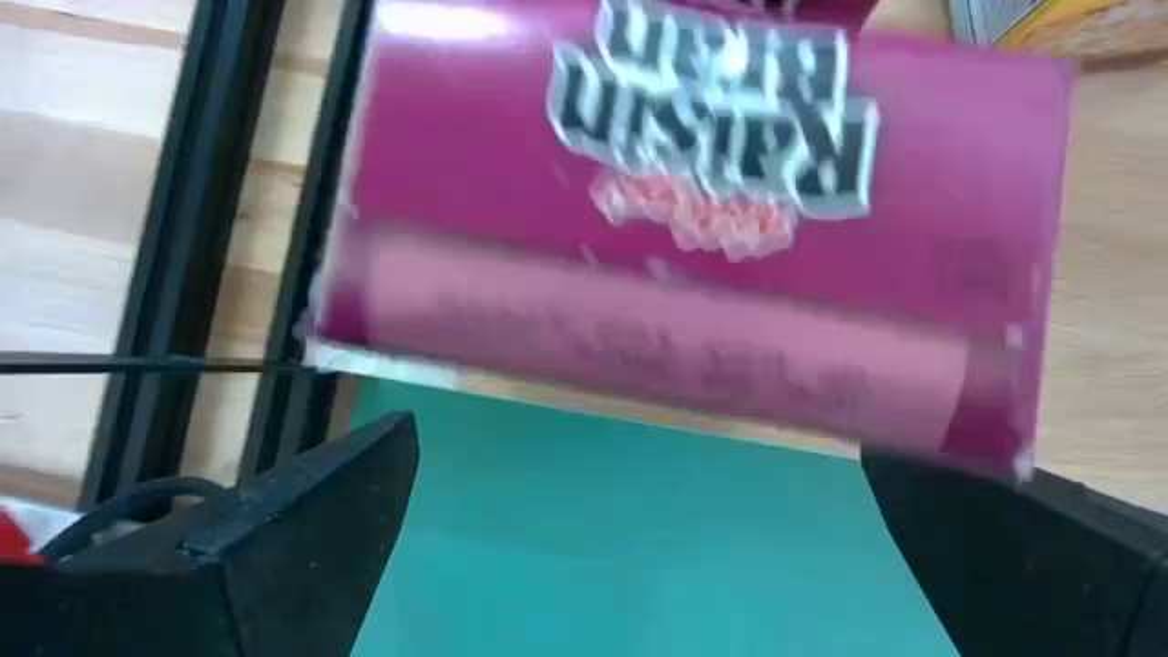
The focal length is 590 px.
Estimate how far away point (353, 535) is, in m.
0.084
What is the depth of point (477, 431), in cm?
22.0
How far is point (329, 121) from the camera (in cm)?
22.0
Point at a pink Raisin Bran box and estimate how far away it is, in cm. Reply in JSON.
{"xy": [699, 208], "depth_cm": 5.3}
